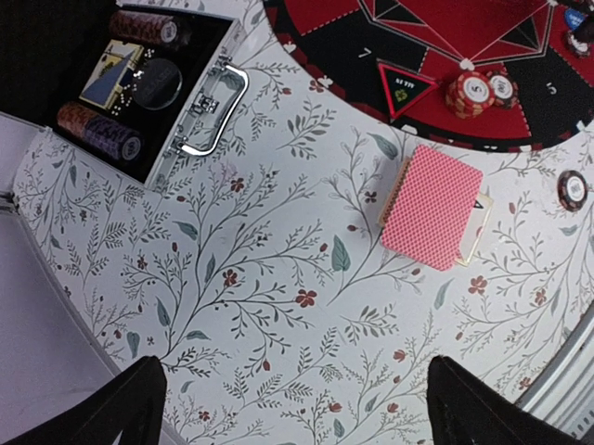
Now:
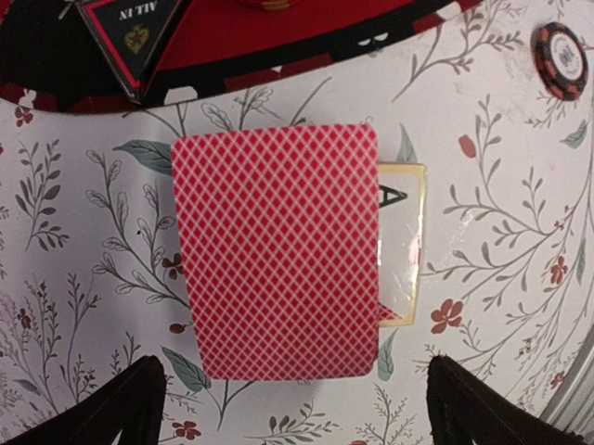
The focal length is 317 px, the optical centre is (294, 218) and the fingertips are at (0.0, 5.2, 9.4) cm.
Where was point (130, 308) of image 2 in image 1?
[331, 207]
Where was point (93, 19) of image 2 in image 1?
[383, 73]
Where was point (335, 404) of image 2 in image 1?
[405, 312]
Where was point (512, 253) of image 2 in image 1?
[518, 270]
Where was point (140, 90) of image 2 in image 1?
[394, 118]
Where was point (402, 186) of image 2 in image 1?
[482, 204]
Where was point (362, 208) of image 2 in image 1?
[468, 203]
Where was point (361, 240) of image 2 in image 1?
[463, 214]
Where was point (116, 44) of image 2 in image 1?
[390, 91]
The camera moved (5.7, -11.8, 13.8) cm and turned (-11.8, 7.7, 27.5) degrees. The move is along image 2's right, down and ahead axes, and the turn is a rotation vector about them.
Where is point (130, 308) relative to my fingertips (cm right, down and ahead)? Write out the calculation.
In image 1: (331, 207)
Lens distortion: too large to triangulate
Depth by eye ~ 14.1 cm
Right of the camera ~ -8.3 cm
Down from the camera ~ 4.6 cm
Offset = (right, down, depth) - fingertips = (-8.3, 4.6, 14.1) - (0.0, 5.2, 9.4) = (-8.3, -0.6, 4.7) cm
If I closed now, would that point be between the fingertips? no
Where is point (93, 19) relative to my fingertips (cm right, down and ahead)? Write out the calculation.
In image 1: (383, 73)
Lens distortion: too large to triangulate
Depth by eye ~ 10.8 cm
Right of the camera ~ -9.5 cm
Down from the camera ~ -9.4 cm
Offset = (right, down, depth) - fingertips = (-9.5, -9.4, 10.8) - (0.0, 5.2, 9.4) = (-9.5, -14.6, 1.4) cm
If I closed now, would that point be between the fingertips? no
